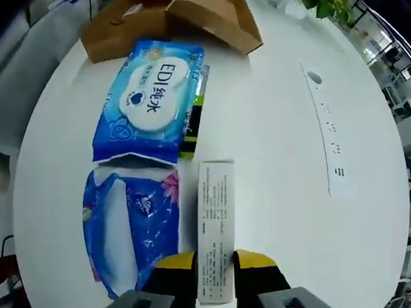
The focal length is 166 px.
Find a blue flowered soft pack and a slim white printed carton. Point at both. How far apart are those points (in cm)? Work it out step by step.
Blue flowered soft pack: pixel (131, 221), depth: about 11.3 cm
Slim white printed carton: pixel (216, 217), depth: about 12.7 cm
Gap across the image: about 6.6 cm
Depth gap = 12.7 - 11.3 = 1.4 cm
Total distance = sqrt(gap across the image^2 + depth gap^2) = sqrt(6.6^2 + 1.4^2) = 6.7 cm
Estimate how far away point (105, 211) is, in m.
0.111
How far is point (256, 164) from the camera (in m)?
0.200
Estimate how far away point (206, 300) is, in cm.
10.5
